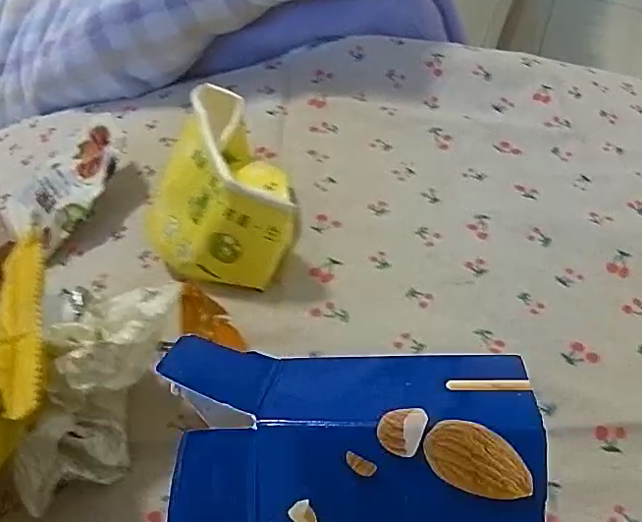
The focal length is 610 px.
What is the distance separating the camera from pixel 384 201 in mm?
337

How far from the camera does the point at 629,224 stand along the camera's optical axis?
1.018 feet

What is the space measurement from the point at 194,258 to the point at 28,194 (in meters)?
0.16

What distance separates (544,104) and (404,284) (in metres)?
0.19

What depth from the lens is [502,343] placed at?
26.1 cm

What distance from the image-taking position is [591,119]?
0.38 m

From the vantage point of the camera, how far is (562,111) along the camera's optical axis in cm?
38.3

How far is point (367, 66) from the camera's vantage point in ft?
1.38

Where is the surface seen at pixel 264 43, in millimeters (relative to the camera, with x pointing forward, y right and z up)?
(447, -43, 170)

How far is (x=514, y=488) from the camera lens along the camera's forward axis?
86 millimetres

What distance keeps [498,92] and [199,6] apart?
0.21m

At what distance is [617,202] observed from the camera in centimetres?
32.4

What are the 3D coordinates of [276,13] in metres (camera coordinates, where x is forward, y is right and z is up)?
(0.426, -0.034, 0.187)

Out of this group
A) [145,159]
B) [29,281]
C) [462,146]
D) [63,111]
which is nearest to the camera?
[29,281]

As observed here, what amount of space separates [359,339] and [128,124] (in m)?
0.28

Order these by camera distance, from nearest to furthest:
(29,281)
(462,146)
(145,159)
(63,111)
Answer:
(29,281)
(462,146)
(145,159)
(63,111)

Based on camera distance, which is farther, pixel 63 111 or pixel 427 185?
pixel 63 111

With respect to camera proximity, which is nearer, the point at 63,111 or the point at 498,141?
the point at 498,141

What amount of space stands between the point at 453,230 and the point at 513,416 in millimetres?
231

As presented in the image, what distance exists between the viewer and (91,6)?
0.42 metres

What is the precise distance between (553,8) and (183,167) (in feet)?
4.60

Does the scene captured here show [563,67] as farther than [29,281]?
Yes

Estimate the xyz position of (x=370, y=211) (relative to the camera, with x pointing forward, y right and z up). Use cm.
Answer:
(33.1, 2.7, 2.7)
